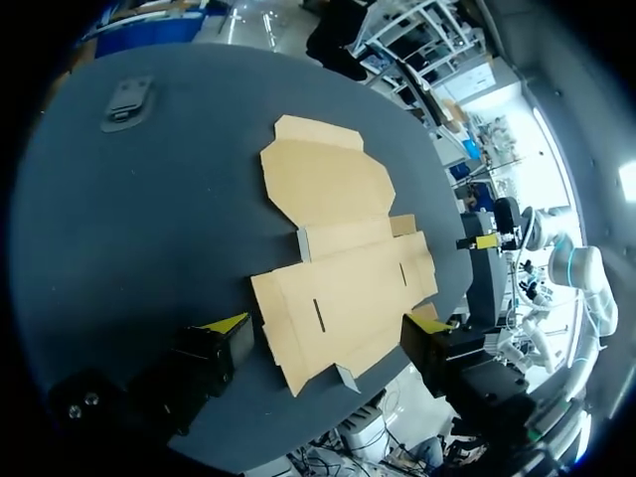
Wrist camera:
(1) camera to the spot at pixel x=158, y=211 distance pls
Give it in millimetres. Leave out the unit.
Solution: 161
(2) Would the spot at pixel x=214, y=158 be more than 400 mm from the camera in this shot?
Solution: no
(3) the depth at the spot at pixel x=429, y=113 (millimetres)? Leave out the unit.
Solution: 1079
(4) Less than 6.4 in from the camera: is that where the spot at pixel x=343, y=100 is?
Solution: no
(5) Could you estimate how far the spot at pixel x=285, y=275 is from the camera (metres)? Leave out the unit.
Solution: 0.233
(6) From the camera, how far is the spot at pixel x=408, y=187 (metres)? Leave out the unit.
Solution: 0.457
